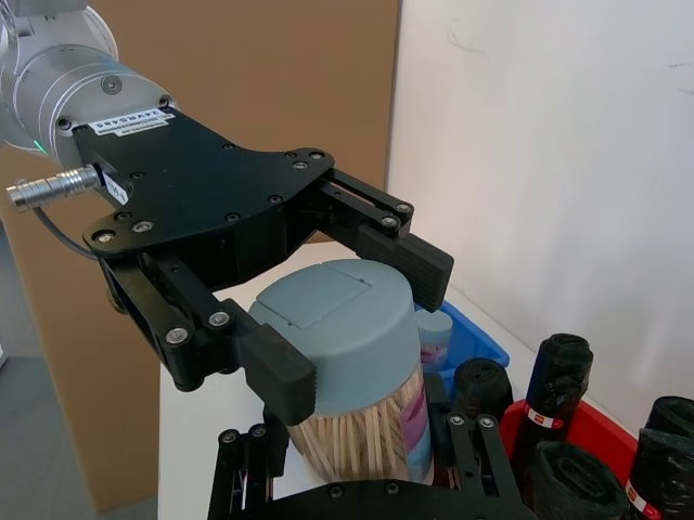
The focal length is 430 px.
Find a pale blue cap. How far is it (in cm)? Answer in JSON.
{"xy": [345, 311], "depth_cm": 11.6}
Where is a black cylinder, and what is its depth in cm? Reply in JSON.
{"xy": [557, 387], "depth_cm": 34.2}
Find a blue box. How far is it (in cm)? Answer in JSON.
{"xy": [471, 341], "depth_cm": 52.3}
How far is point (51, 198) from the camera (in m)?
0.158
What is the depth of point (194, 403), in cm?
48.5
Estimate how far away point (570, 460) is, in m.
0.240
